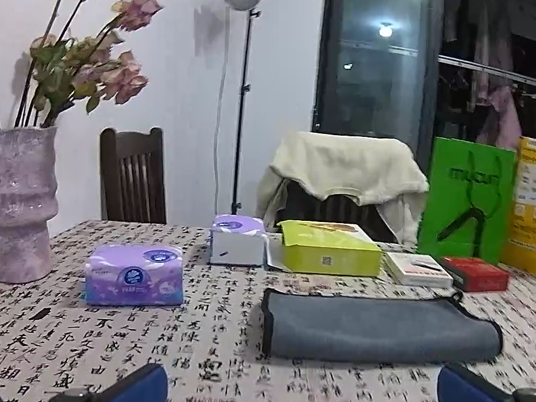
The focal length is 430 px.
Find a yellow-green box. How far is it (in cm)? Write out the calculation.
Position in the image: (313, 246)
Endpoints: (283, 245), (381, 251)
Apparent size = sqrt((381 - 283)^2 + (251 - 245)^2) = 98 px
Real size: about 17.6 cm
Depth = focal length * real size / apparent size = 430 * 17.6 / 98 = 77.2 cm
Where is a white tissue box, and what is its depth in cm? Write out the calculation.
Position in the image: (238, 236)
Endpoints: (211, 239), (264, 241)
Apparent size = sqrt((264 - 211)^2 + (241 - 239)^2) = 53 px
Real size: about 9.6 cm
Depth = focal length * real size / apparent size = 430 * 9.6 / 53 = 77.9 cm
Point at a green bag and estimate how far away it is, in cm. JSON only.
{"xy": [471, 177], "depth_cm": 85.0}
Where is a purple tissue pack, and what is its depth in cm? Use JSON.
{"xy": [121, 275], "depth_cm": 52.7}
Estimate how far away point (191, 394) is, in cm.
38.5
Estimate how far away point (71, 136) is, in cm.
87.1
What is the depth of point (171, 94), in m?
1.56
